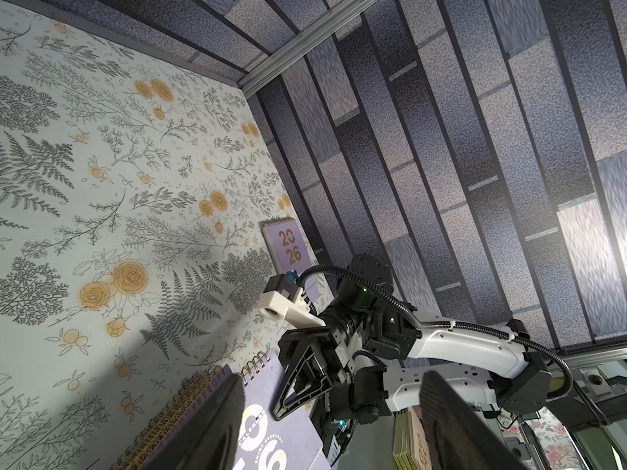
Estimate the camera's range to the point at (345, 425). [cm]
59.3 centimeters.
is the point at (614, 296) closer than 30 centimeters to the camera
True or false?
False.
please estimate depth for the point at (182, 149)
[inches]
19.0 inches.
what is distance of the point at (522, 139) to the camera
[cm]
60.8 centimeters.
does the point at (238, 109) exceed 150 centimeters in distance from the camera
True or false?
False.
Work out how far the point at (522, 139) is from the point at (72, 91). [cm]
85.3 centimeters.
